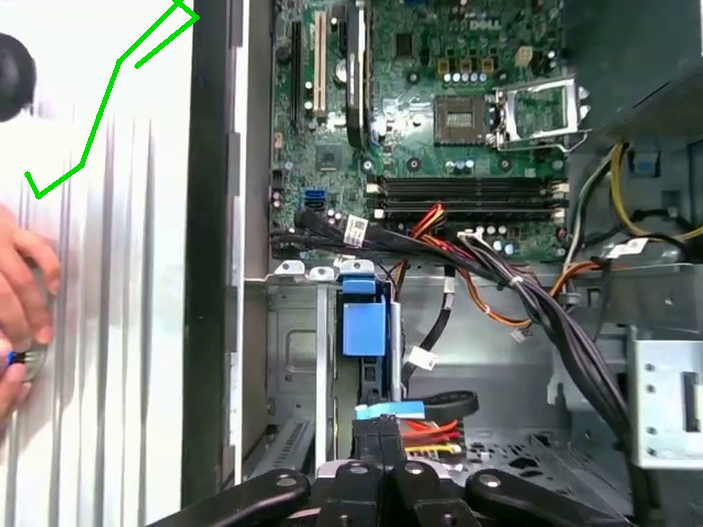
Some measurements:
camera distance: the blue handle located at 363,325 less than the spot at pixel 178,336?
yes

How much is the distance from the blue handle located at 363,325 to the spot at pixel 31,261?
32.3 cm

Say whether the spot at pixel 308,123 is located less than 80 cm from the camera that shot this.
yes

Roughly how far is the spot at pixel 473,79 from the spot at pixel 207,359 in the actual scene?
30.7 cm

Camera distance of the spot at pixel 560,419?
36.3 cm

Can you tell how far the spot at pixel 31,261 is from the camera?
37.2 cm

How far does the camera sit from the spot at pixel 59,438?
38.1 cm

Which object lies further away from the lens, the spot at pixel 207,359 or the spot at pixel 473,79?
the spot at pixel 473,79

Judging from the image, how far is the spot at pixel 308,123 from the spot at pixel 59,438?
35.1 cm

